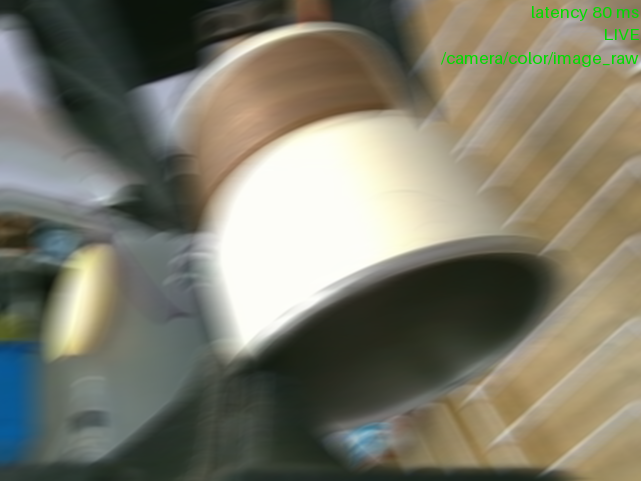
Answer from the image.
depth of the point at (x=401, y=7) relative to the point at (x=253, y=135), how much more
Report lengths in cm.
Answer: ~4.2 cm
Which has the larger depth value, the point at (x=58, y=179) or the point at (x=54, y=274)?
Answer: the point at (x=54, y=274)
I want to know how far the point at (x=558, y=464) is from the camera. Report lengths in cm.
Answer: ~34.3 cm
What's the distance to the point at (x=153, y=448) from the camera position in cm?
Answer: ~8.3 cm
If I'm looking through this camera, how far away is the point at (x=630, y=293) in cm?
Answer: ~33.5 cm
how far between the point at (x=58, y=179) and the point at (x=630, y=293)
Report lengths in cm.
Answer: ~49.1 cm
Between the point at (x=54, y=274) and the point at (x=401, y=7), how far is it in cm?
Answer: ~310.0 cm
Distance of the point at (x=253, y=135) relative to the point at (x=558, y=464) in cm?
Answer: ~29.0 cm
